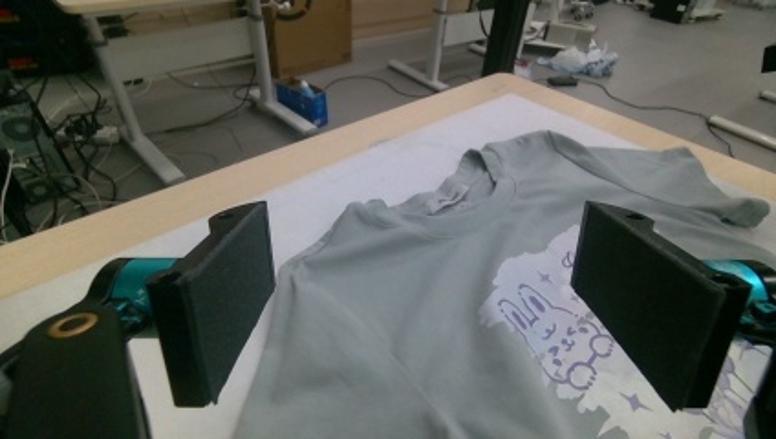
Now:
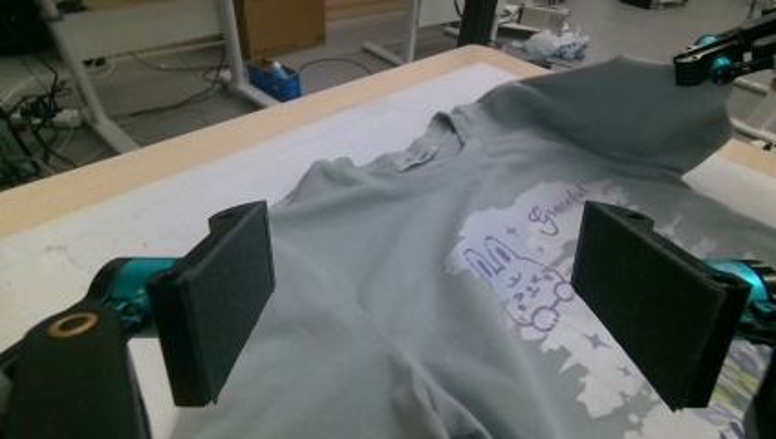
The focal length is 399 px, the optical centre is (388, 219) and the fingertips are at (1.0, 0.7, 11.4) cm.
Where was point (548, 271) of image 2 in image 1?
[583, 323]
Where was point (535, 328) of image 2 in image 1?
[571, 385]
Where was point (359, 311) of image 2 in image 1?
[394, 364]
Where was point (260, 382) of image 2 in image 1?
[299, 436]
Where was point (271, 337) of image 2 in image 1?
[308, 389]
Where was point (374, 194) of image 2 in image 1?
[407, 238]
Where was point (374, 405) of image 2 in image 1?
out of view
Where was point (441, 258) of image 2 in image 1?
[475, 308]
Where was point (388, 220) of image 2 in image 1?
[421, 265]
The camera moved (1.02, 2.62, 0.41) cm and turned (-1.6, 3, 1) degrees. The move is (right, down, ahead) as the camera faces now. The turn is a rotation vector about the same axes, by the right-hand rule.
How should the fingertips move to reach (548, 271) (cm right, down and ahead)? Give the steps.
Same point in image 1: (583, 323)
Lens distortion: small
Corrected for the turn = (583, 323) rotated by (1.6, -3, -1) degrees = (558, 306)
Disparity in y = 306 - 271 = 35 px
Pixels from centre = 306 - 219 = 87 px
Depth = (focal length * move down - pixels from centre * move ahead) / disparity = (399 * 2.62 - 87 * 0.41) / 35 = (1045.38 - 35.67) / 35 = 1009.71 / 35 = 28.8 cm
Right of the camera = (x - centre x) * depth / focal length = (548 - 388) * 28.8 / 399 = 11.5 cm
Down from the camera = (y - centre y) * depth / focal length = (271 - 219) * 28.8 / 399 = 3.8 cm
Offset = (right, down, depth) - fingertips = (11.5, 3.8, 28.8) - (1.0, 0.7, 11.4) = (10.5, 3.1, 17.4) cm
Would closing now pinch that exact spot? no
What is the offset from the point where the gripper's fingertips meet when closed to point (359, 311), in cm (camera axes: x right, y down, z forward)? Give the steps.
Same point in image 1: (394, 364)
Lens distortion: small
Corrected for the turn = (394, 364) rotated by (1.6, -3, -1) degrees = (376, 352)
Disparity in y = 352 - 311 = 41 px
Pixels from centre = 352 - 219 = 133 px
Depth = (focal length * move down - pixels from centre * move ahead) / disparity = (399 * 2.62 - 133 * 0.41) / 41 = (1045.38 - 54.53) / 41 = 990.85 / 41 = 24.2 cm
Right of the camera = (x - centre x) * depth / focal length = (359 - 388) * 24.2 / 399 = -1.8 cm
Down from the camera = (y - centre y) * depth / focal length = (311 - 219) * 24.2 / 399 = 5.6 cm
Offset = (right, down, depth) - fingertips = (-1.8, 5.6, 24.2) - (1.0, 0.7, 11.4) = (-2.8, 4.9, 12.8) cm
Would closing now pinch that exact spot? no
